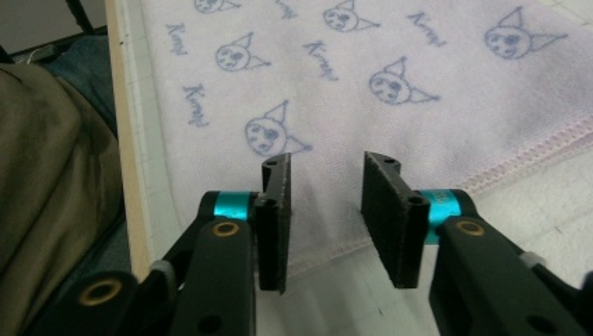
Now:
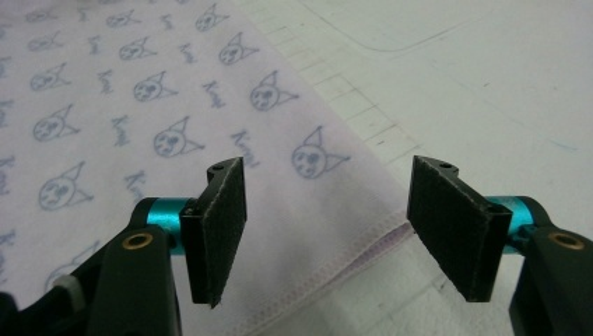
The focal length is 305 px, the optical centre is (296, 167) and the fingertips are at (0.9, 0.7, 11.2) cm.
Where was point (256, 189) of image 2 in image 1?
[448, 66]
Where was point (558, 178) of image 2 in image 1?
out of view
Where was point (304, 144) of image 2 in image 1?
[499, 26]
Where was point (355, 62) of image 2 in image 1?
out of view
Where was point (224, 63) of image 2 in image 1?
out of view
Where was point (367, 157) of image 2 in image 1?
[590, 35]
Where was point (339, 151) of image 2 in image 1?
[549, 30]
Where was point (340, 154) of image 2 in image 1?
[552, 33]
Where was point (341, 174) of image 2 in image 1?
[557, 51]
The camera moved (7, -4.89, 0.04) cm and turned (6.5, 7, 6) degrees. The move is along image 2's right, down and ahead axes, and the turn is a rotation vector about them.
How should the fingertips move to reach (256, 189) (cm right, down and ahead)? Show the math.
Same point in image 1: (448, 66)
Lens distortion: small
Without the rotation = (448, 66) rotated by (-6.5, -7, -6) degrees = (392, 95)
Shift in x = 392 − 256 = 136 px
Pixels from centre = 392 − 296 = 96 px
Depth = (focal length × move right − pixels from centre × move ahead) / shift = (305 × 7 − 96 × 0.04) / 136 = (2135 − 3.84) / 136 = 2131.16 / 136 = 15.7 cm
Right of the camera = (x − centre x) × depth / focal length = (256 − 296) × 15.7 / 305 = -2.1 cm
Down from the camera = (y − centre y) × depth / focal length = (189 − 167) × 15.7 / 305 = 1.1 cm
Offset = (right, down, depth) − fingertips = (-2.1, 1.1, 15.7) − (0.9, 0.7, 11.2) = (-3.0, 0.4, 4.5) cm
Between the fingers? no
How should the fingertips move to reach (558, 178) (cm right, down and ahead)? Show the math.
Same point in image 1: out of view, so can't triangulate
Estimated depth ≈ 15.5 cm
Right of the camera ≈ 13.5 cm
Down from the camera ≈ 0.6 cm
Offset = (right, down, depth) − fingertips = (13.5, 0.6, 15.5) − (0.9, 0.7, 11.2) = (12.6, -0.1, 4.3) cm
Between the fingers? no
